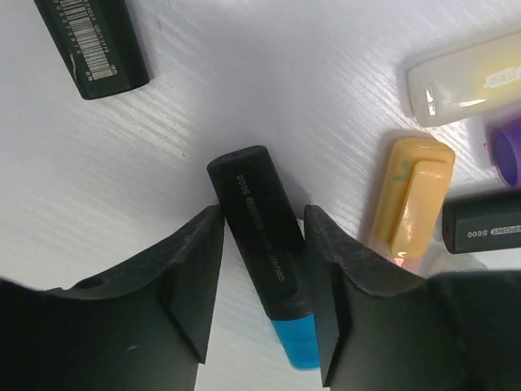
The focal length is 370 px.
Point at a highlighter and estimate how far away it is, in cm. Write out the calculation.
Pixel: (498, 72)
Opposite edges: (487, 42), (506, 104)
Size in the image = sqrt((506 - 487)^2 + (104 - 42)^2) = 65 px
Physical size: about 2.2 cm
Depth = focal length * physical size / size in the image = 370 * 2.2 / 65 = 12.5 cm
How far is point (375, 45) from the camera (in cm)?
12.6
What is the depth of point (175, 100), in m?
0.130
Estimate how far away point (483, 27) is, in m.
0.124
